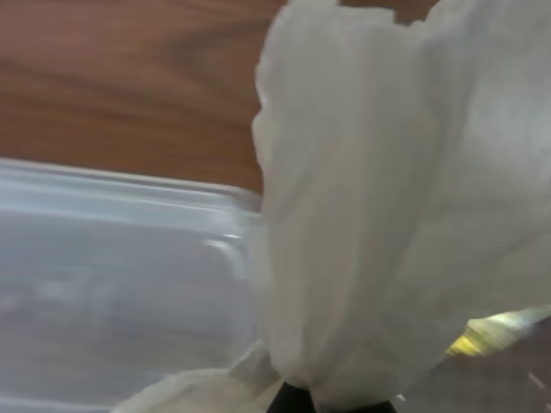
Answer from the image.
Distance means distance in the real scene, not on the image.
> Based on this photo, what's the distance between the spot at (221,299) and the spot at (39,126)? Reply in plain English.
Measured in 3D, the distance from the spot at (221,299) to the spot at (39,126) is 174 mm.
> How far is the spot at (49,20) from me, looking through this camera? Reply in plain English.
The image puts the spot at (49,20) at a depth of 351 mm.
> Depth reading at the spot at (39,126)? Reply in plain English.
The spot at (39,126) appears at a camera distance of 334 mm.
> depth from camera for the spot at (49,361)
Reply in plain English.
From the lens, the spot at (49,361) is about 294 mm away.
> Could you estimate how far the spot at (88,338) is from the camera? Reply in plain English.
Seen from the camera, the spot at (88,338) lies at a depth of 297 mm.
